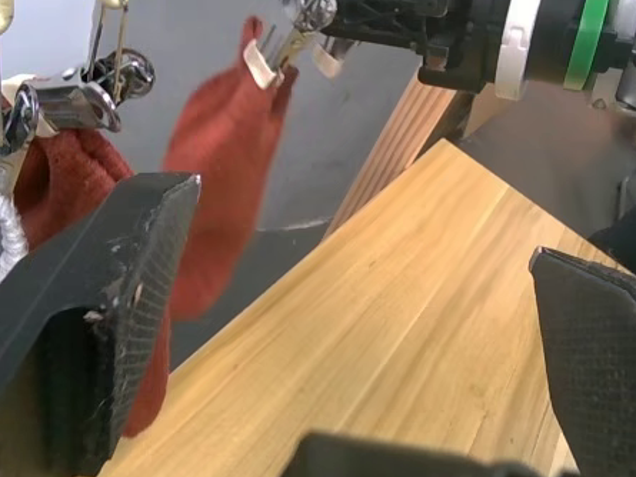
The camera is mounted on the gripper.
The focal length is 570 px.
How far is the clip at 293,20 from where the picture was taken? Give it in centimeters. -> 21 centimeters
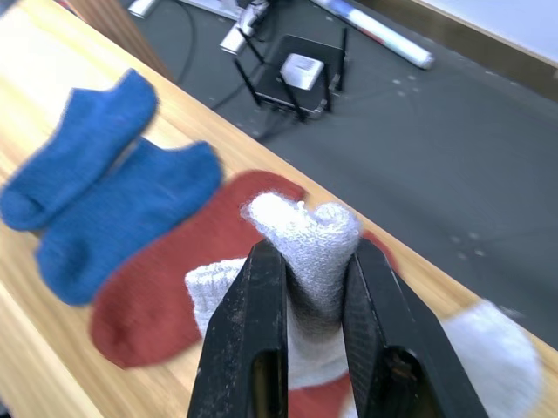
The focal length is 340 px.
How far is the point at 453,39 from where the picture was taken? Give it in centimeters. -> 100 centimeters
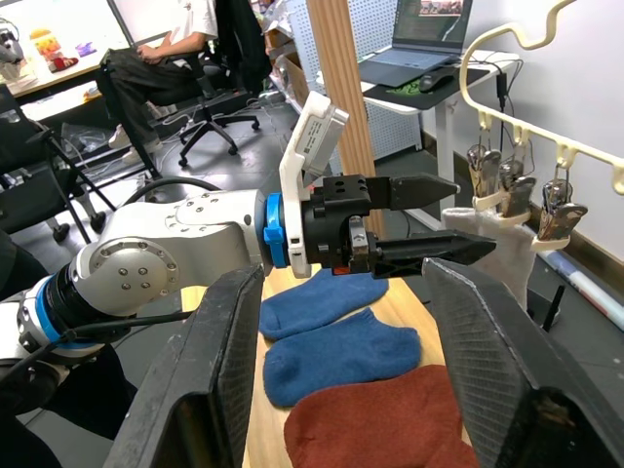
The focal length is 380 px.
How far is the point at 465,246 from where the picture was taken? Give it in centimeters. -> 25 centimeters
